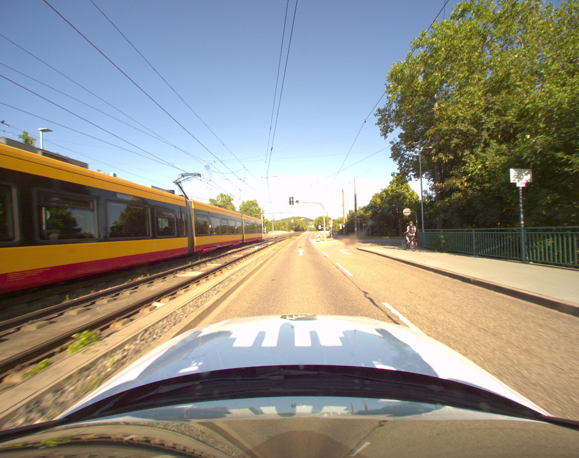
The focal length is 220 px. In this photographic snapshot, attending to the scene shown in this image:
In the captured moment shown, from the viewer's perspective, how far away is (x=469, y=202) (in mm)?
13554

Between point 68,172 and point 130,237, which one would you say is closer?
point 68,172

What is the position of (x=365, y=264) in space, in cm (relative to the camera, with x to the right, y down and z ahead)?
(345, 155, 986)

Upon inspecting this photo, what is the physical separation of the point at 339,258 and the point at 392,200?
3441 cm

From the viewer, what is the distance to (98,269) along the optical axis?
6.69 metres

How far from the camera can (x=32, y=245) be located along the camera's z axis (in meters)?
5.13

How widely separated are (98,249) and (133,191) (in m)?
2.51

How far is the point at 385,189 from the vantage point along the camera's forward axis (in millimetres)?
45498

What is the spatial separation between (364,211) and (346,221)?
772cm

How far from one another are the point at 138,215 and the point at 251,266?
729cm

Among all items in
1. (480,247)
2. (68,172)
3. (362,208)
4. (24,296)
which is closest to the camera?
(24,296)

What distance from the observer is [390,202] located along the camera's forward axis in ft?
135

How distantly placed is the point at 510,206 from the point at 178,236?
19.2 metres

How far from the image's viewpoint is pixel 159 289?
6273 mm

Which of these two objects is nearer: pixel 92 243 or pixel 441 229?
pixel 92 243

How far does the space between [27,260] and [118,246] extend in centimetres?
239

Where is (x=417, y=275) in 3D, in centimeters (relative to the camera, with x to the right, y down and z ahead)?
(429, 152, 729)

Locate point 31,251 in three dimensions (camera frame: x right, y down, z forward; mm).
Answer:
(-5671, 490, 5065)

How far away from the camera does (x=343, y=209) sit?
183 ft

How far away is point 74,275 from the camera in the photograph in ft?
19.9

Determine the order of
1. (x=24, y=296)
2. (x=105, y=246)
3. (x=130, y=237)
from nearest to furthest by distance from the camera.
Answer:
1. (x=24, y=296)
2. (x=105, y=246)
3. (x=130, y=237)

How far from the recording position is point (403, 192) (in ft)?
130
